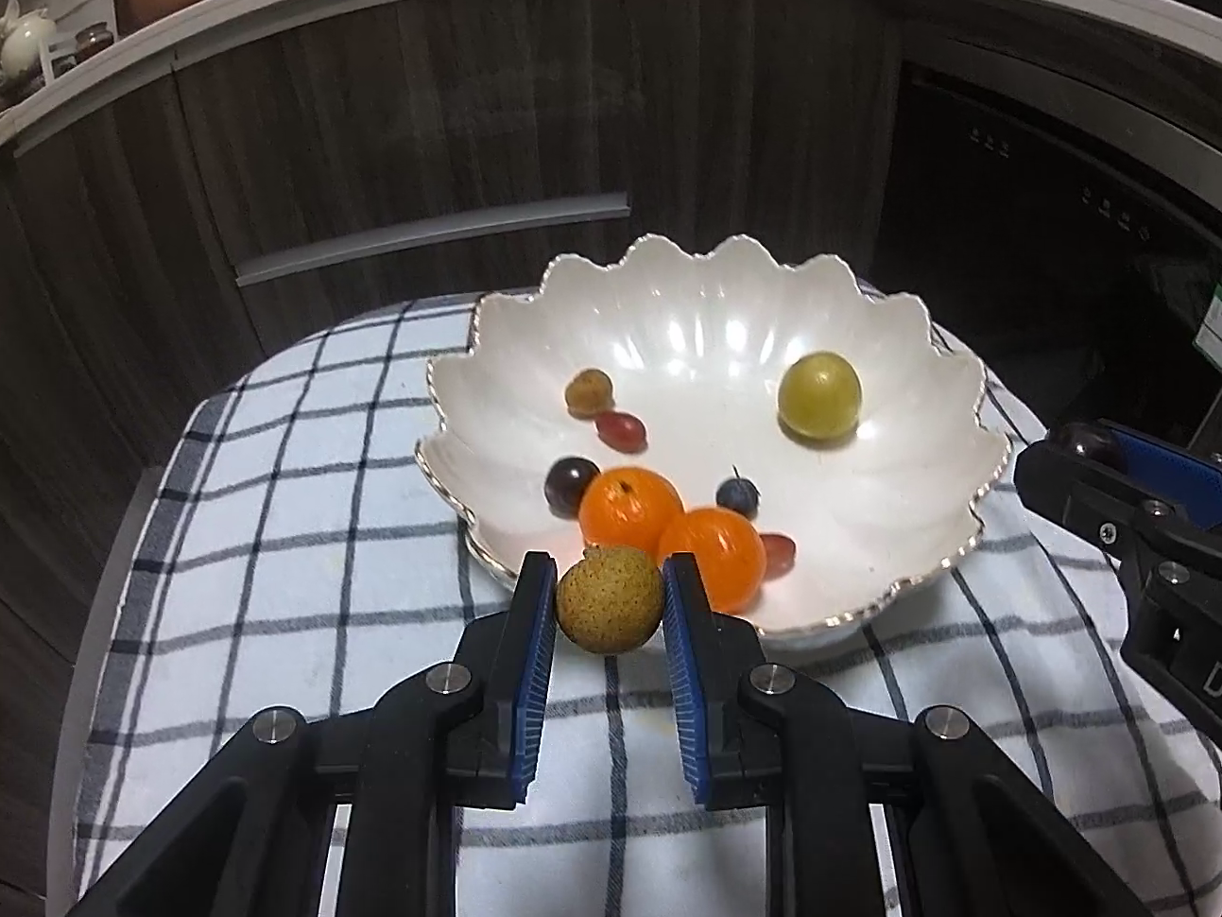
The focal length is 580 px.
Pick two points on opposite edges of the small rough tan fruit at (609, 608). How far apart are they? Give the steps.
True span ≈ 2.2 cm
Endpoints: (609, 546), (609, 654)
Apparent span = 654 - 546 = 108 px
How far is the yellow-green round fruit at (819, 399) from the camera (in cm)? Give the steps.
True span ≈ 4.7 cm
Endpoints: (819, 352), (819, 440)
Apparent span = 440 - 352 = 88 px
Depth = focal length * true span / apparent span = 580 * 4.7 / 88 = 31.0 cm
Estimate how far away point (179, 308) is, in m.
0.71
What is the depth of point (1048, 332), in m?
0.52
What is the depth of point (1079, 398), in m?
0.49
